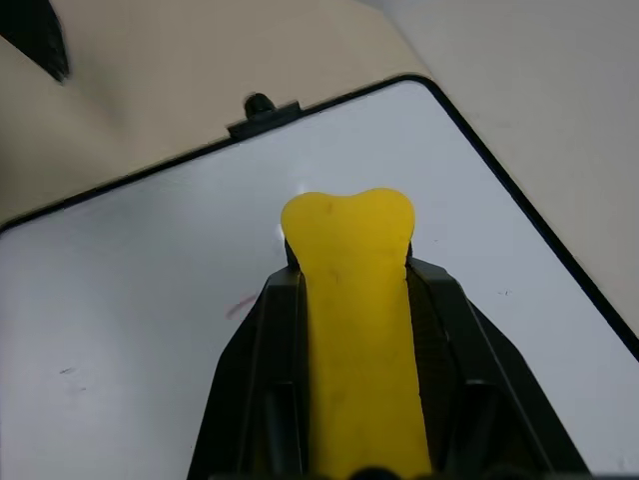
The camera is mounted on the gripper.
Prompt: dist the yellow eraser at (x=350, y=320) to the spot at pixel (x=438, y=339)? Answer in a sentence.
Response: The direct distance between the yellow eraser at (x=350, y=320) and the spot at pixel (x=438, y=339) works out to 2 centimeters.

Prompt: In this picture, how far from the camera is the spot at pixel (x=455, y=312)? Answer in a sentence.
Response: The range from the camera to the spot at pixel (x=455, y=312) is 7 centimeters.

